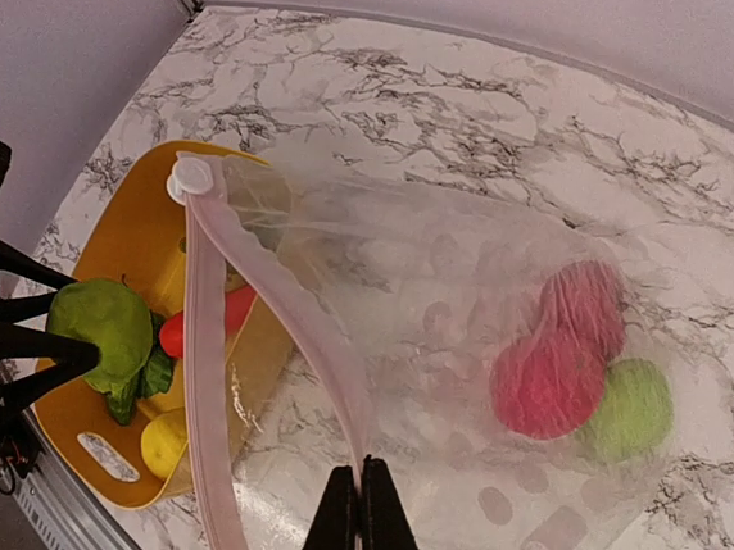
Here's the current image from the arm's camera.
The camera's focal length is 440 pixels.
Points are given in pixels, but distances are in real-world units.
1. Measure the spot at (150, 127) to the spot at (466, 150), straight line.
Straight line: 0.457 metres.
2. What is the depth value of the spot at (551, 378)?
Roughly 0.301 metres.
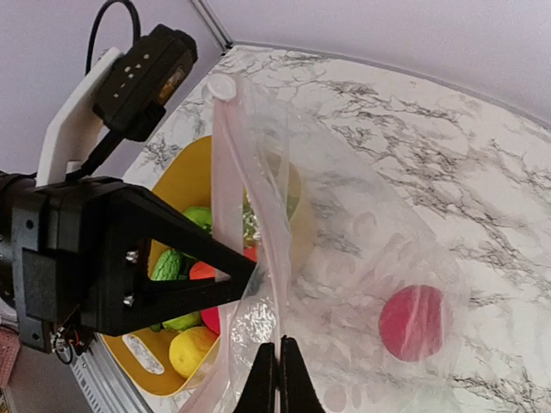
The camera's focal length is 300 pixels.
3. Measure the spot at (149, 296) to the spot at (387, 86), straight line.
Straight line: 0.484 metres.
4. What is the depth value of the spot at (387, 86)?
Roughly 0.455 metres.
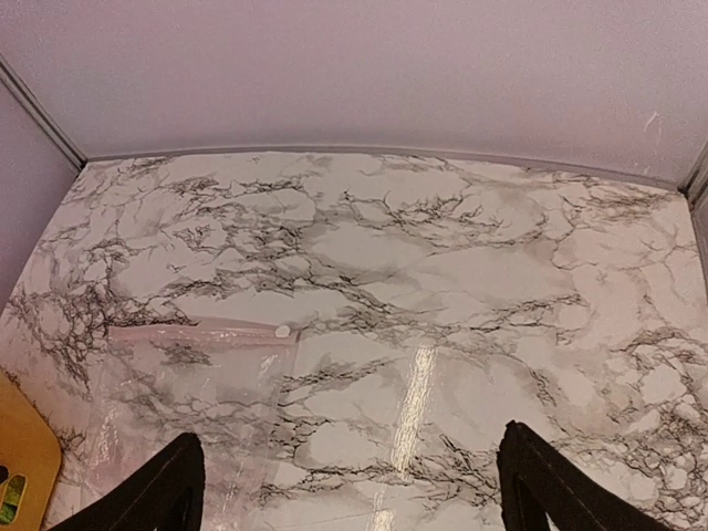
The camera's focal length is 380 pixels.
5. Measure the spot at (268, 284) to the spot at (128, 470), straight line.
Straight line: 0.282 metres.
6. What is the depth value of the spot at (154, 479)?
Roughly 0.070 metres.
